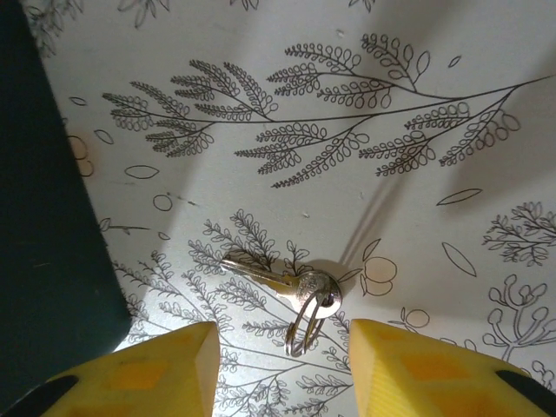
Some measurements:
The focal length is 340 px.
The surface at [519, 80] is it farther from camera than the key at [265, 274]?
No.
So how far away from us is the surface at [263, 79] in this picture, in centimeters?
8.7 cm.
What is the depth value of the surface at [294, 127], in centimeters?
9.0 cm.
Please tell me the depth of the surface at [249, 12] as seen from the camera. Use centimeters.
8.2 cm.
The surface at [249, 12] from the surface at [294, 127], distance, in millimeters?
29 mm.
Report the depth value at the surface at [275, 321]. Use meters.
0.114 m.
